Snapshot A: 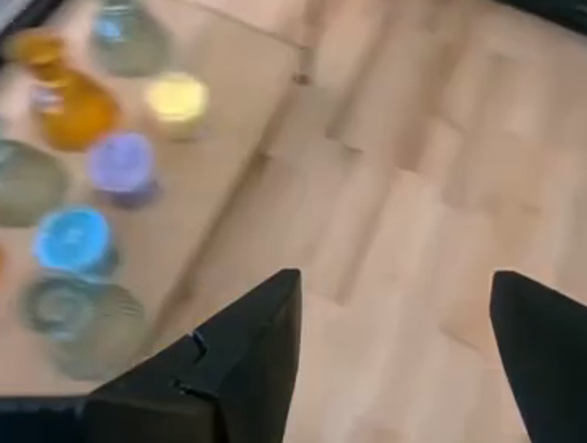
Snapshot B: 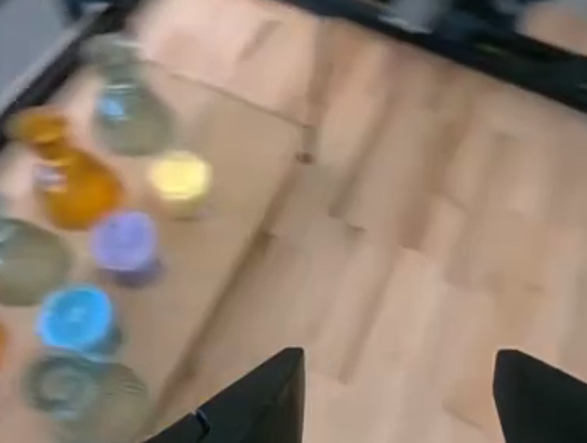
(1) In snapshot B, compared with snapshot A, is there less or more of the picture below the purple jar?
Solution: less
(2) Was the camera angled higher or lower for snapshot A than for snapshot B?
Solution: lower
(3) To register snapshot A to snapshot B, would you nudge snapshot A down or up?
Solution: down
